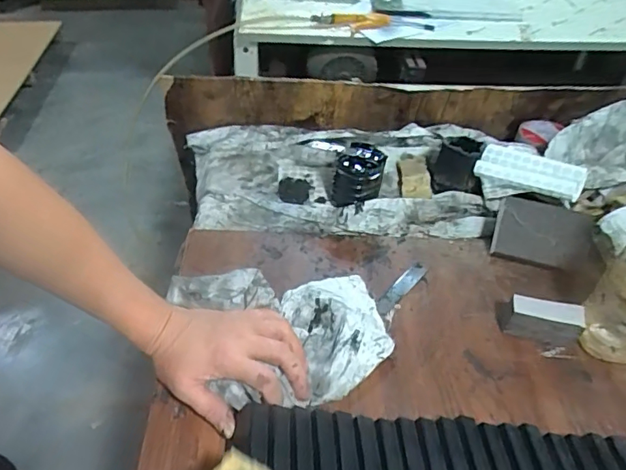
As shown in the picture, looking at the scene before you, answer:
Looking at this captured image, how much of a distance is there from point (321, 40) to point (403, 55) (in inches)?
7.14

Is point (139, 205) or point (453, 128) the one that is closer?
point (453, 128)

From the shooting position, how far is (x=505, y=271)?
1.984 ft

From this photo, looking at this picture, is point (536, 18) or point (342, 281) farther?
point (536, 18)

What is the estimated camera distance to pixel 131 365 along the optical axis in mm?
1444

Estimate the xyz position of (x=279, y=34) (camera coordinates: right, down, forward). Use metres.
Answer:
(-0.071, -0.417, 1.061)

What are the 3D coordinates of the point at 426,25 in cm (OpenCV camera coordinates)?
(23.0, -42.8, 106.0)

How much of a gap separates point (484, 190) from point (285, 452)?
444mm

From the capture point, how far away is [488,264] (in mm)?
612

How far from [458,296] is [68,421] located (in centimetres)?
129.8

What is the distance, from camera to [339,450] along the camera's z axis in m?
0.406

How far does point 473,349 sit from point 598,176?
30.6 cm

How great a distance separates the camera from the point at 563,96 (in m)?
0.748

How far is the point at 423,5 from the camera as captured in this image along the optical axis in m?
1.102

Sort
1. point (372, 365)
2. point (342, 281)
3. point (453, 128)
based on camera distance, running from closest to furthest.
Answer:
point (372, 365), point (342, 281), point (453, 128)

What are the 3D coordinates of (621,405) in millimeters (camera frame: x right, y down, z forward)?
(288, 159, 495)

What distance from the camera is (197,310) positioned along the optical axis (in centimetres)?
50.6

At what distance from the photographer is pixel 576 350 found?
0.529 m

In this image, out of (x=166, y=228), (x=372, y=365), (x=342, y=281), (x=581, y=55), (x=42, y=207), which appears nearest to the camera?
(x=42, y=207)

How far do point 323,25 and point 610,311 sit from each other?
822mm

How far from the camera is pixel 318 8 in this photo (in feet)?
3.705

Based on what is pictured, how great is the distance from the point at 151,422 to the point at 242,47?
87.4 centimetres
